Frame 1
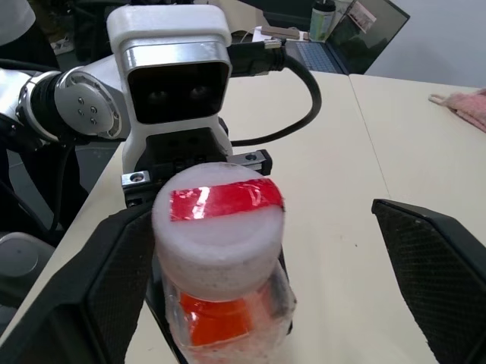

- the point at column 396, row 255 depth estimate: 88 mm
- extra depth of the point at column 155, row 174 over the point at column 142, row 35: 40 mm
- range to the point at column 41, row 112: 257 mm
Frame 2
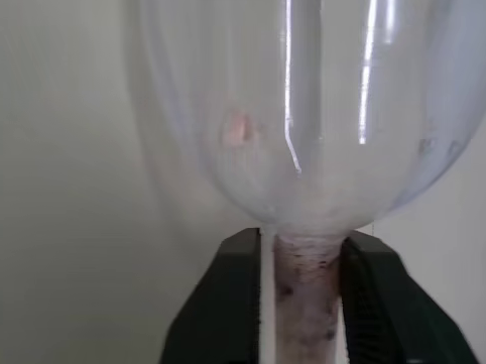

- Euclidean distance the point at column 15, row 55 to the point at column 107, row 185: 30 mm
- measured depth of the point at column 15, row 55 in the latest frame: 74 mm
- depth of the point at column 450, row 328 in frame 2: 63 mm
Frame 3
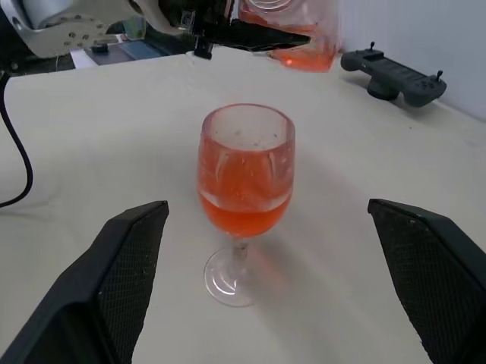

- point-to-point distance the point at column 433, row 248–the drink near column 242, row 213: 146 mm
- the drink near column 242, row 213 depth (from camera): 208 mm
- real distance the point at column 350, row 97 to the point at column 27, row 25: 551 mm
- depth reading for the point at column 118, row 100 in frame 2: 88 mm
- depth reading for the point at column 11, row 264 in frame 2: 78 mm
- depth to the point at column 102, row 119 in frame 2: 86 mm
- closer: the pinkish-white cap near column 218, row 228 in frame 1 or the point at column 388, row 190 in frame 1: the pinkish-white cap near column 218, row 228 in frame 1
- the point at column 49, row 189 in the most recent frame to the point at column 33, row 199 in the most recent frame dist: 21 mm
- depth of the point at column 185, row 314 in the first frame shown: 105 mm
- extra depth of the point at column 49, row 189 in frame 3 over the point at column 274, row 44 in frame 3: 127 mm
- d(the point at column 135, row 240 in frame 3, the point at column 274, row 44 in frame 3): 217 mm
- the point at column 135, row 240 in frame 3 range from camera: 74 mm
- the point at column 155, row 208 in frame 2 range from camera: 97 mm
